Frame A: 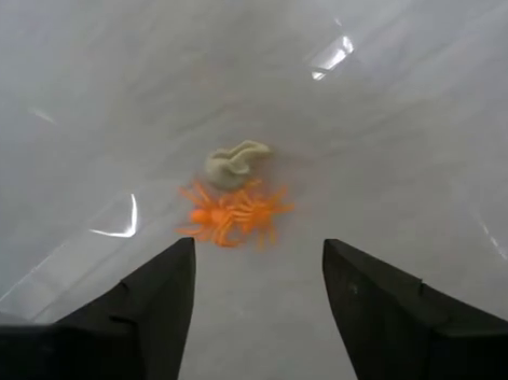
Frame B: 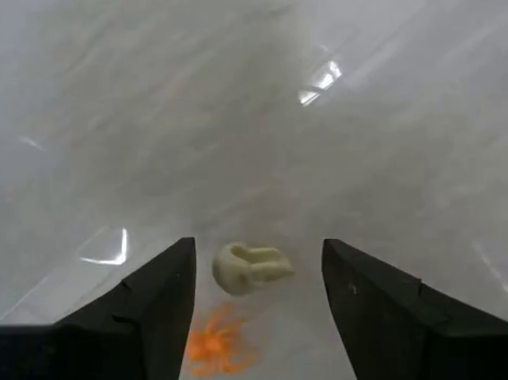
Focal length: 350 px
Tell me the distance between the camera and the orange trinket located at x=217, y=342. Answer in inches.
5.1 in

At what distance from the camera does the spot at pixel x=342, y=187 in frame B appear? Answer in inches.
4.4 in

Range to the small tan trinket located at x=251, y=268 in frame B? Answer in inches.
4.5 in

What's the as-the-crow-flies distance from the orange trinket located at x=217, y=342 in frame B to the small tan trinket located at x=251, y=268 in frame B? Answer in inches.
1.5 in

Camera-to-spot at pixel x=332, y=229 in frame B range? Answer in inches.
4.6 in

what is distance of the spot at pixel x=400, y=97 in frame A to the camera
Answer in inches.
5.1 in

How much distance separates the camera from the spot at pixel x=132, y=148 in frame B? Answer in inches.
4.2 in

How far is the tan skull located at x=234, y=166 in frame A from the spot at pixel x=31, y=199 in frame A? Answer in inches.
3.5 in

